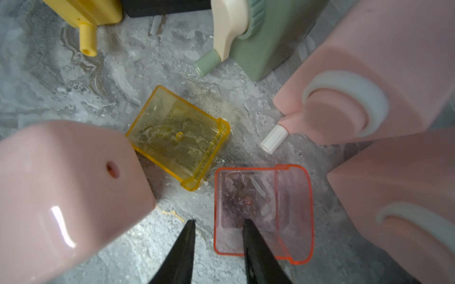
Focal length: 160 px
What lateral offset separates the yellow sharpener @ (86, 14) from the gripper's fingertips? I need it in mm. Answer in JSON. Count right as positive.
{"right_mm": -103}

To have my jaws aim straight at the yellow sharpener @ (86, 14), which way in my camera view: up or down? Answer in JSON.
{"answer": "up"}

